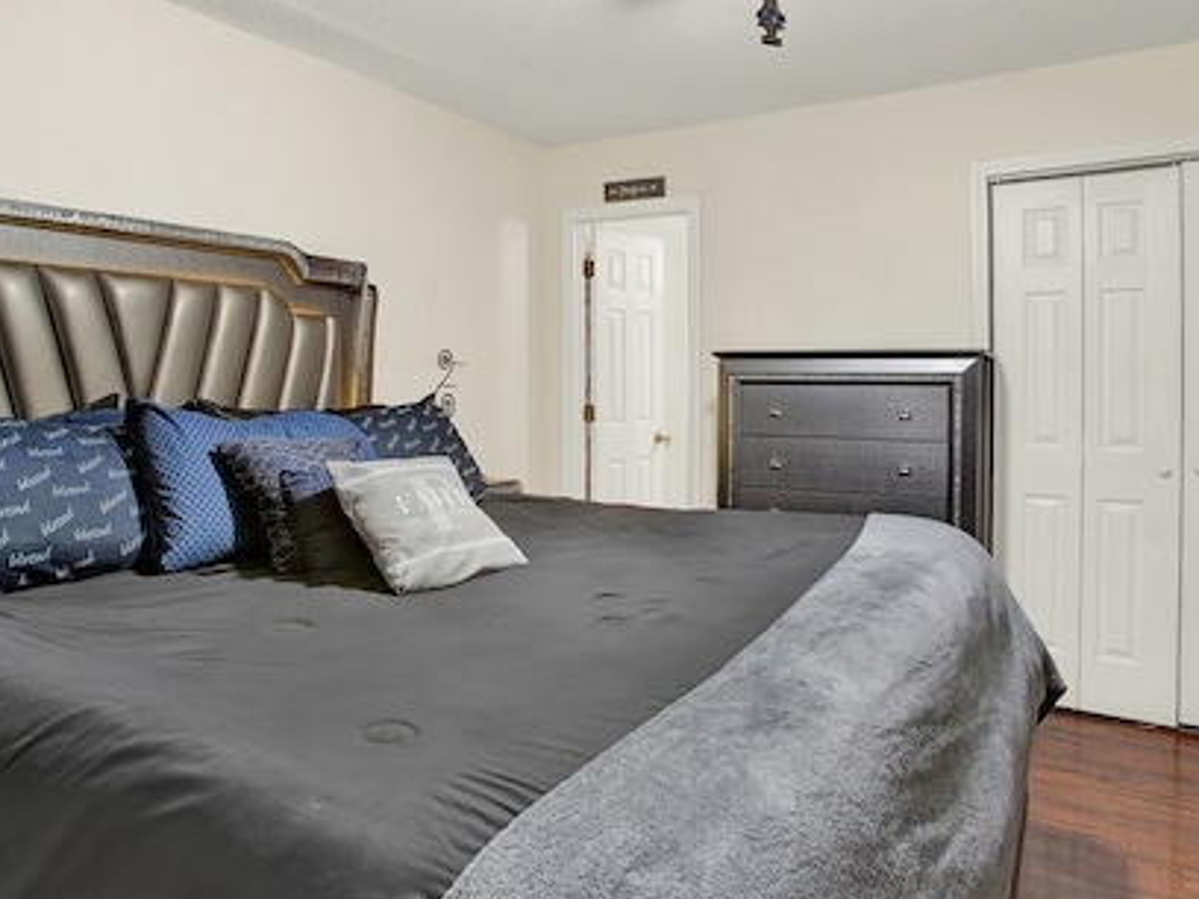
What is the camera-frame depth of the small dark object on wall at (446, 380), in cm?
404.7
